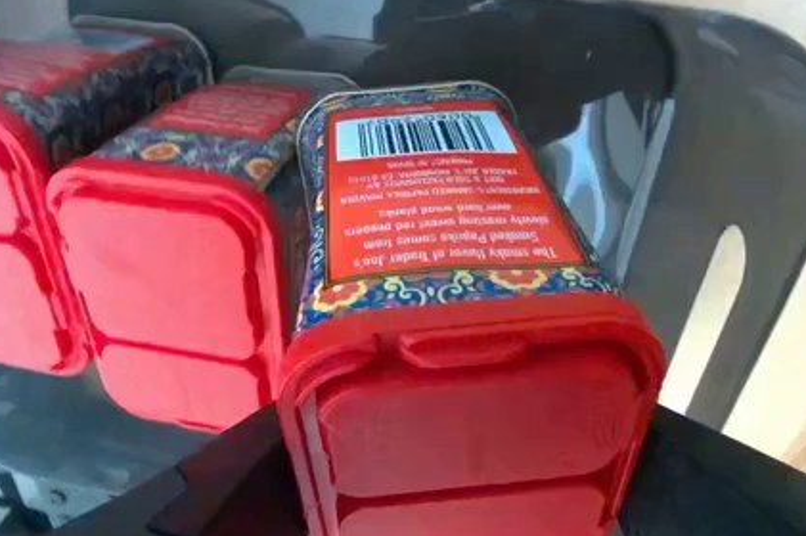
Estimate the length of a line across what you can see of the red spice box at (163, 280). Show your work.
Physical size ≈ 7.6 cm
Opposite edges: (132, 413), (210, 87)
Apparent size = √((210 − 132)² + (413 − 87)²) = 335 px
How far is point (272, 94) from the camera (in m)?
0.144
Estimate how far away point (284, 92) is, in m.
0.147
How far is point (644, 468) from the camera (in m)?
0.091
